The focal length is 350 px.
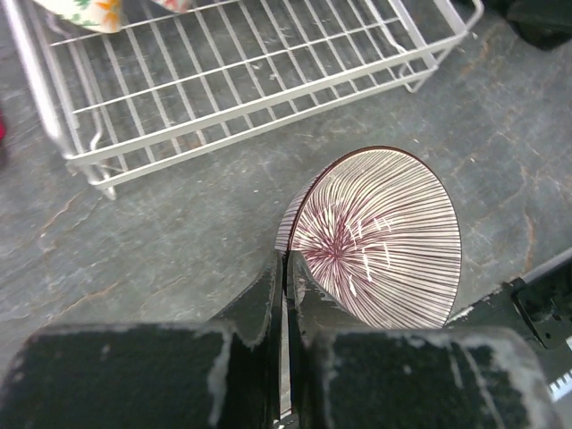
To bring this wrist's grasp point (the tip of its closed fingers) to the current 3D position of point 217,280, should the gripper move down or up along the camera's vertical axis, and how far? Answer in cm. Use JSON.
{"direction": "down", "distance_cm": 4.9}

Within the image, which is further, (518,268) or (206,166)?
(518,268)

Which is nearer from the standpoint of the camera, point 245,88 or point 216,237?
point 216,237

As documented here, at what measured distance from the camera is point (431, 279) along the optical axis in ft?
0.606

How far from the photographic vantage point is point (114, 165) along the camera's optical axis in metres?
0.374

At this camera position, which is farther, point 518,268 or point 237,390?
point 518,268

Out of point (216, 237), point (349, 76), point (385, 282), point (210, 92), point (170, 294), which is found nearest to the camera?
point (385, 282)

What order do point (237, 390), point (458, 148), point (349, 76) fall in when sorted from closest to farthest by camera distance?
point (237, 390) → point (349, 76) → point (458, 148)

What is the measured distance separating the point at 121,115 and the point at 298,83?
214mm

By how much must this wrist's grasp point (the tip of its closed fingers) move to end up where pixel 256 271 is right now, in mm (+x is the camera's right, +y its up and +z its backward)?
(-35, -41, -219)

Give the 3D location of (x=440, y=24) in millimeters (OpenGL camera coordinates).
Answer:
(217, 277, -504)

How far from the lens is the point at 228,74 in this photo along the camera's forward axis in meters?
0.426

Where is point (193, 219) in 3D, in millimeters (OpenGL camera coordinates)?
(-105, -6, -372)

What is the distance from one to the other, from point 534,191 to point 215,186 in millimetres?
408

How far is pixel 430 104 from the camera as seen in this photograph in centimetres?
46.3

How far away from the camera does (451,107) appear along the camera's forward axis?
1.532 ft

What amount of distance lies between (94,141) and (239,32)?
22.5cm

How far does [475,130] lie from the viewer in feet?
1.519

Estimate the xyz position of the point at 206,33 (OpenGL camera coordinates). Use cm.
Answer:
(-10.7, 22.8, -43.7)

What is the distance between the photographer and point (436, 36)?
498 mm

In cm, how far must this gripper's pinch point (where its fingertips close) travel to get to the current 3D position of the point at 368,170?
6.2

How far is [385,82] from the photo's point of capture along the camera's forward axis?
0.462m

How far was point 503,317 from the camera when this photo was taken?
395 millimetres

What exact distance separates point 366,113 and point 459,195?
0.155 meters

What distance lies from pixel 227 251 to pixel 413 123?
286 mm

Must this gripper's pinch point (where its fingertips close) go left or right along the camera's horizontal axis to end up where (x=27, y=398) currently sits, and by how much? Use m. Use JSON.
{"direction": "left", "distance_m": 0.020}

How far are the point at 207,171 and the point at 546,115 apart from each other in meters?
0.476
